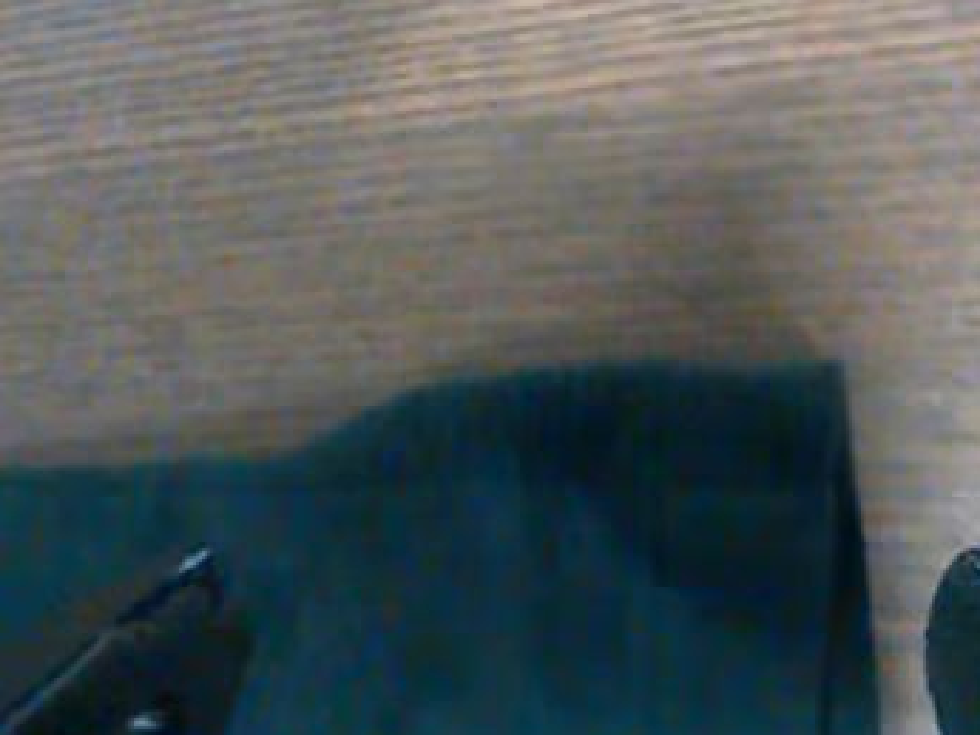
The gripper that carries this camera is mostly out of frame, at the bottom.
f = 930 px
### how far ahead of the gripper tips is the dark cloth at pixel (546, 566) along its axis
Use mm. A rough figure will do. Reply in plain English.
About 30 mm.

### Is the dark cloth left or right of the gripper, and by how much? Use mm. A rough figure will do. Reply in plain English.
Estimate: 4 mm to the left.

